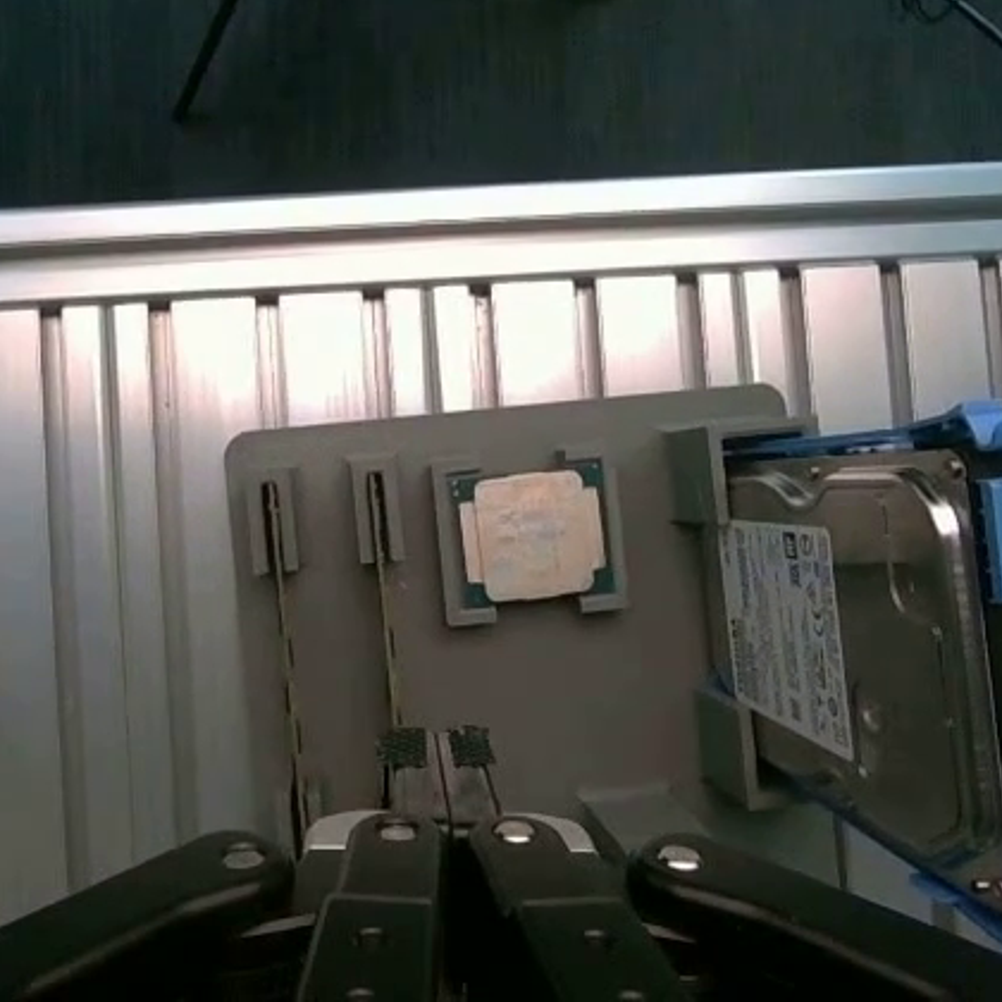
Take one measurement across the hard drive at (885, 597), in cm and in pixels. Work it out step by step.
Physical size ≈ 10.0 cm
Opposite edges: (866, 448), (920, 867)
Apparent size = √((920 - 866)² + (867 - 448)²) = 422 px
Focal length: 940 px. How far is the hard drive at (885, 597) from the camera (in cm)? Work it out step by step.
Depth = focal length · physical size / apparent size = 940 · 10.0 / 422 = 22.3 cm
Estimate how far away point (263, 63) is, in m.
1.190
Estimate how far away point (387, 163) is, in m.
1.182
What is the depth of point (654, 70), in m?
1.205
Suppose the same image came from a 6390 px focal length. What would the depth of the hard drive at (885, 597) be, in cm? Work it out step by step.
Depth = focal length · physical size / apparent size = 6390 · 10.0 / 422 = 151.4 cm
